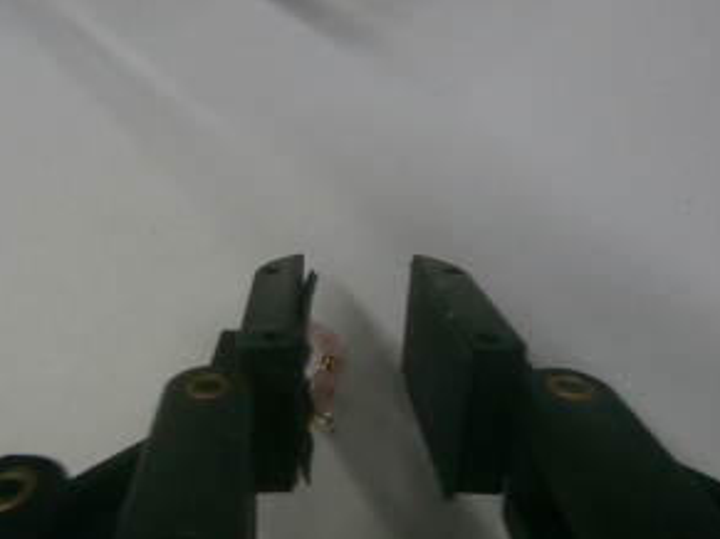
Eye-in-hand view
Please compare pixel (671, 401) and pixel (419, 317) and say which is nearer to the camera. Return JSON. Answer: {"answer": "pixel (419, 317)"}
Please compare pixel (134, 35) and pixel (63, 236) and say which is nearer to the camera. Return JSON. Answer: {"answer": "pixel (63, 236)"}
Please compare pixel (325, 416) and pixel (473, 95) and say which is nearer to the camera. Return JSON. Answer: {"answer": "pixel (325, 416)"}
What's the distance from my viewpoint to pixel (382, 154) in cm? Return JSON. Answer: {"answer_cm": 15.0}
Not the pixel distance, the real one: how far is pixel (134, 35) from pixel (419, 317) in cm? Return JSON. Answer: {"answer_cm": 15.2}
